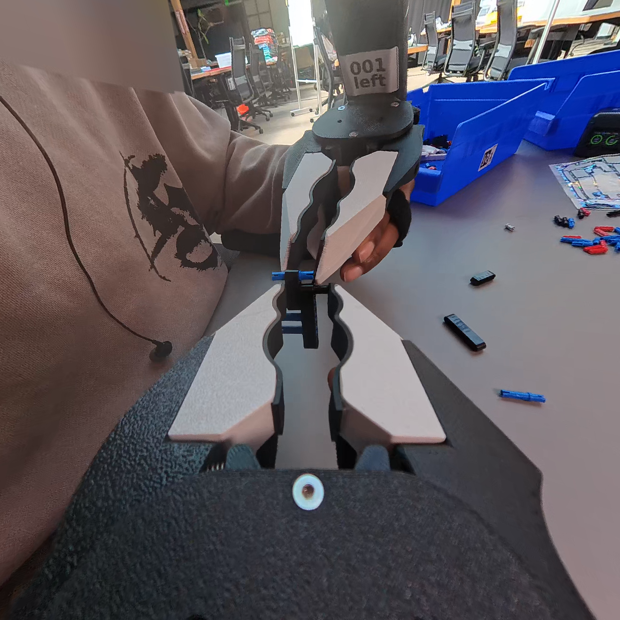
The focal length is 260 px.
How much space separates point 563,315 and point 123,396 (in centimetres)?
36.0

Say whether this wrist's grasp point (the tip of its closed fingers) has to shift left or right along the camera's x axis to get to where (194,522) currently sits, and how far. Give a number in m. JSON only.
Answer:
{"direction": "left", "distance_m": 0.020}

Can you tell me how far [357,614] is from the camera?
0.037 meters

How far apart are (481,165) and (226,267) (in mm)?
421

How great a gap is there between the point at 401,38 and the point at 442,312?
19.9 cm

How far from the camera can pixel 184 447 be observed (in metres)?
0.061

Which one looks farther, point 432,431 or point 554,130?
point 554,130

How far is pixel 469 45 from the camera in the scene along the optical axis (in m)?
3.209

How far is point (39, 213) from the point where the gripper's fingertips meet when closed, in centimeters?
17.3

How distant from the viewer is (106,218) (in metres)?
0.198

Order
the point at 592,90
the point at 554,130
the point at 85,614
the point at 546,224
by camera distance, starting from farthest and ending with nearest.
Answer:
the point at 554,130, the point at 592,90, the point at 546,224, the point at 85,614

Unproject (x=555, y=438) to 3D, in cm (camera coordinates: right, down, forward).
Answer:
(15.1, 7.9, 16.0)

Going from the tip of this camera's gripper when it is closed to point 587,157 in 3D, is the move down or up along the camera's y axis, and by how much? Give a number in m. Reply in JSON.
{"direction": "up", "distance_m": 0.236}

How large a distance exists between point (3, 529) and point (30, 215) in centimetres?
17.6

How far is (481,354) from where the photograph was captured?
0.206 metres

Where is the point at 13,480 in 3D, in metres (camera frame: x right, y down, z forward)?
(-0.164, 0.095, 0.144)

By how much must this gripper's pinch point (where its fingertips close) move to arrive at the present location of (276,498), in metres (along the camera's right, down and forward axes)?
(-0.006, 0.050, -0.104)

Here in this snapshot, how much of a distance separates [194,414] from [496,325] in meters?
0.246

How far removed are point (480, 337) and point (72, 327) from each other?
0.293 meters

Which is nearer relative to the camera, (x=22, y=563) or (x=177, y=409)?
(x=177, y=409)

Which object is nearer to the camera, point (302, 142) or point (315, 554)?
point (315, 554)

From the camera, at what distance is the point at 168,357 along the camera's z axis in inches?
8.86

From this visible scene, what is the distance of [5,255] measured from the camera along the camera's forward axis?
0.141 metres

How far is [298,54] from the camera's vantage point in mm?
4649

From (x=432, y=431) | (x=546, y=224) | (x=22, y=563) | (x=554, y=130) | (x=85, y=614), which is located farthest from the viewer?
(x=554, y=130)

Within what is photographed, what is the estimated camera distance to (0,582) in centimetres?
14.5

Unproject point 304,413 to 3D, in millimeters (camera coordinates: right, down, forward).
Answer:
(-4, 76, 191)
